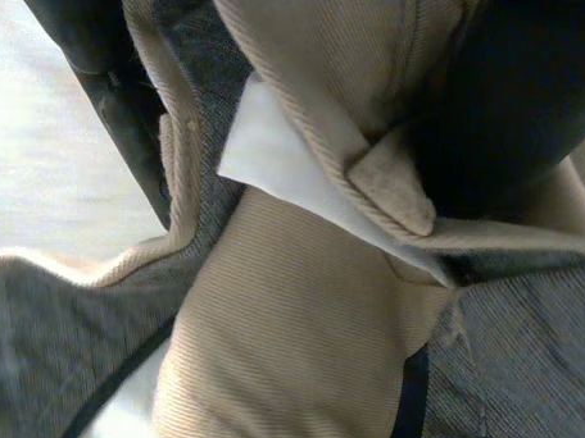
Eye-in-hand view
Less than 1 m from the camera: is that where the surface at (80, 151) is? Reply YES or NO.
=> YES.
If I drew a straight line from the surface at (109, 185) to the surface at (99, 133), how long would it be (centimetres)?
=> Around 6.6 cm, point to point.
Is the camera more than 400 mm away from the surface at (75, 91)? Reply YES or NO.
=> YES.
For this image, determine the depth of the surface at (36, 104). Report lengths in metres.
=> Estimated at 0.606 m.
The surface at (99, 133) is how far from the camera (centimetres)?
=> Approximately 60.8 cm.
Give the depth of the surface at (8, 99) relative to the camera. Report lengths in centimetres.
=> About 60.2 cm from the camera.
